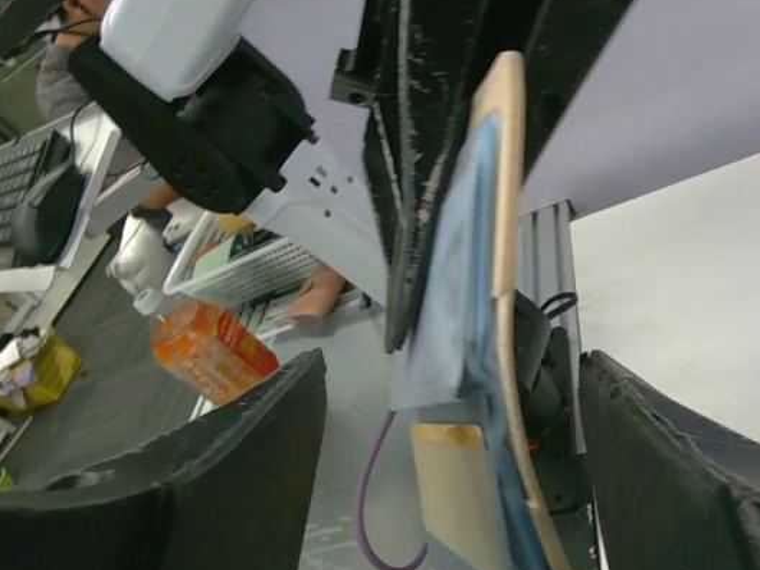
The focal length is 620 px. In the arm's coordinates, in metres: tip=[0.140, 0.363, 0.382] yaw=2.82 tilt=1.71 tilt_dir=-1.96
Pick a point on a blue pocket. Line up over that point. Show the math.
Blue pocket: pixel (448, 333)
Going straight down, the gripper lands at: (451, 361)
Offset right in the picture ~ 0.000 m
Offset up in the picture ~ 0.006 m
Picture right, in the arm's axes = (cos(yaw), sin(yaw)) = (cos(2.82), sin(2.82)) = (-0.949, 0.316)
Picture up, in the arm's axes = (-sin(yaw), cos(yaw)) = (-0.316, -0.949)
Move = offset right * picture right + offset up * picture up = 0.000 * (-0.949, 0.316) + 0.006 * (-0.316, -0.949) = (-0.002, -0.006) m
New position = tip + move = (0.140, 0.363) + (-0.002, -0.006) = (0.138, 0.357) m
Distance to move = sqrt((-0.002)**2 + (-0.006)**2) = 0.006 m
Lined up already (within 0.02 m)? 0.006 < 0.02, so yes
